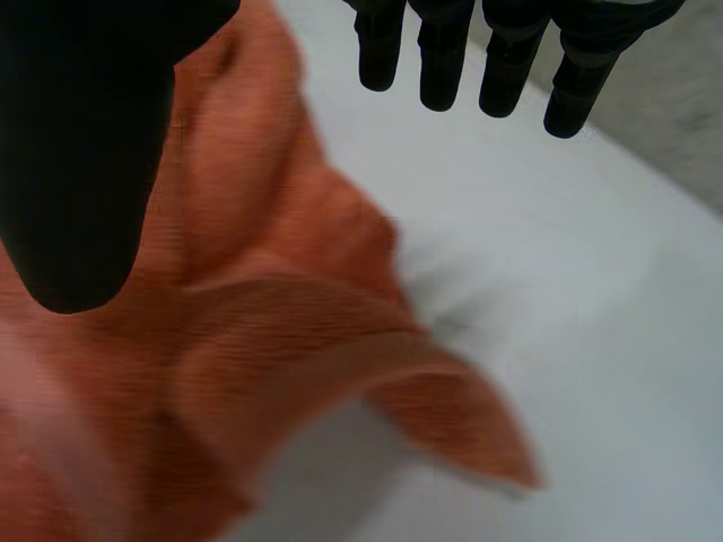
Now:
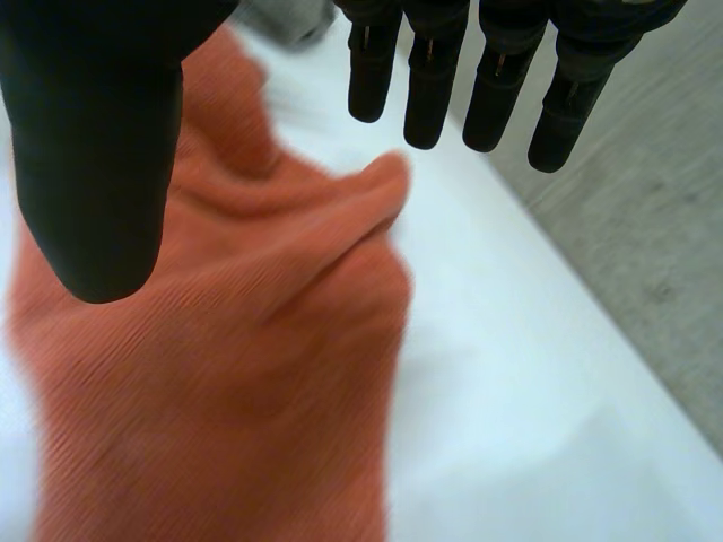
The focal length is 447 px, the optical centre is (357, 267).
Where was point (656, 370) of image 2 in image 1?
[705, 202]
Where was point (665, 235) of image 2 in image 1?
[687, 58]
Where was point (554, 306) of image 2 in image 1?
[588, 163]
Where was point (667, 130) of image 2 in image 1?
out of view
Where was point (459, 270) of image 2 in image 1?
[488, 146]
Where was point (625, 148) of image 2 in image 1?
out of view
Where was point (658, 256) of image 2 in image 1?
[683, 84]
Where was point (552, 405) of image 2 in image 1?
[618, 248]
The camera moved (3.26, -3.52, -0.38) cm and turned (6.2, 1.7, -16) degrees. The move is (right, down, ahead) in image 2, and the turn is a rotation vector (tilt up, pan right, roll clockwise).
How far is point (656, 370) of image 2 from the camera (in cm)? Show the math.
In image 1: (705, 202)
Lens distortion: small
Without the rotation = (705, 202) rotated by (-6.2, -1.7, 16) degrees = (683, 345)
Shift in x = 683 − 656 = 27 px
Pixels from centre = 683 − 357 = 326 px
Depth = (focal length × move right − pixels from centre × move ahead) ÷ shift = (447 × 3.26 − 326 × (-0.38)) ÷ 27 = (1457.22 − (-123.88)) ÷ 27 = 1581.1 ÷ 27 = 58.6 cm
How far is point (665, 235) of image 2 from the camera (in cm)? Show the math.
In image 1: (687, 58)
Lens distortion: small
Without the rotation = (687, 58) rotated by (-6.2, -1.7, 16) degrees = (693, 208)
Shift in x = 693 − 665 = 28 px
Pixels from centre = 693 − 357 = 336 px
Depth = (focal length × move right − pixels from centre × move ahead) ÷ shift = (447 × 3.26 − 336 × (-0.38)) ÷ 28 = (1457.22 − (-127.68)) ÷ 28 = 1584.9 ÷ 28 = 56.6 cm
